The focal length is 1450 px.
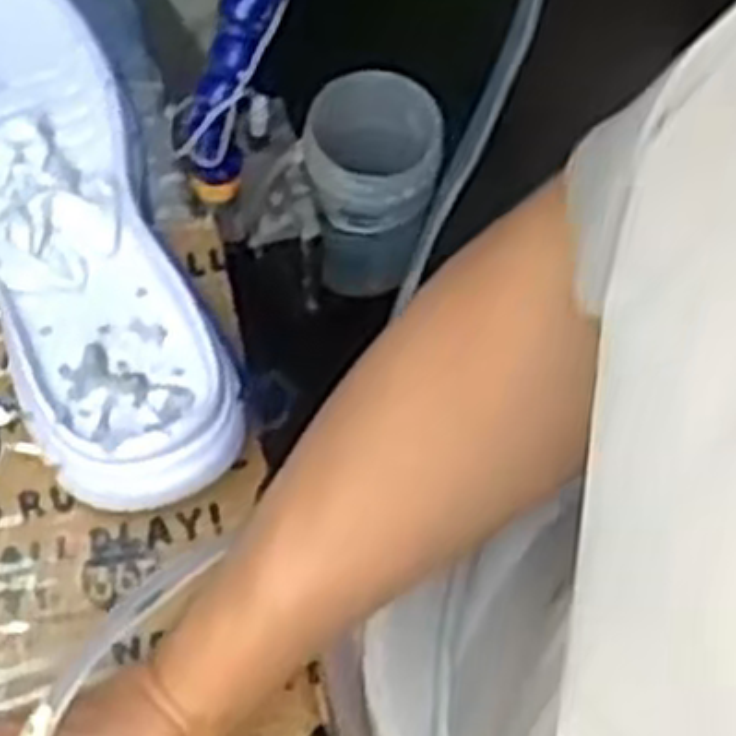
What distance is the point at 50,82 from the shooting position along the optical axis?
0.695 metres

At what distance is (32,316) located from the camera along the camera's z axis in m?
0.632

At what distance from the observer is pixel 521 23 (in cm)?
65.7

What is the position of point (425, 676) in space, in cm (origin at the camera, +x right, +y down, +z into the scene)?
(2.4, 13.1, 62.5)

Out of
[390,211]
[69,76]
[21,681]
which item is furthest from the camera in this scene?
[390,211]

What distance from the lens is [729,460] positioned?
0.904ft

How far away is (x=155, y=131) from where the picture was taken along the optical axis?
2.277 ft

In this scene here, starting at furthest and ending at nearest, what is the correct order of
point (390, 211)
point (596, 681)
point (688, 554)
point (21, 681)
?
point (390, 211) > point (21, 681) > point (596, 681) > point (688, 554)

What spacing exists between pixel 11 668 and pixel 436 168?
335 millimetres

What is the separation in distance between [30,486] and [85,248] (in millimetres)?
108

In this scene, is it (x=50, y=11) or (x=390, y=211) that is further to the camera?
(x=390, y=211)

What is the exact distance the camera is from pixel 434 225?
0.758 meters

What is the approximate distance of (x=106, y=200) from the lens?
651mm

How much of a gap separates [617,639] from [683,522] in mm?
37

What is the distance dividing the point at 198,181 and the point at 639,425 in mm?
421

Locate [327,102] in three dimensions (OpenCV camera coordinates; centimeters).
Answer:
(-2.3, -14.6, 78.9)

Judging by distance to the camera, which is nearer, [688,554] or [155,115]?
[688,554]

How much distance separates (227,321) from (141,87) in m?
0.142

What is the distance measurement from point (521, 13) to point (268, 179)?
0.173 meters

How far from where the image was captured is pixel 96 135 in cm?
68.0

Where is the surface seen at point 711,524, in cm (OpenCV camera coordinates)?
(6.6, 3.0, 28.3)

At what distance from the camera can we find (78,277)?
633mm
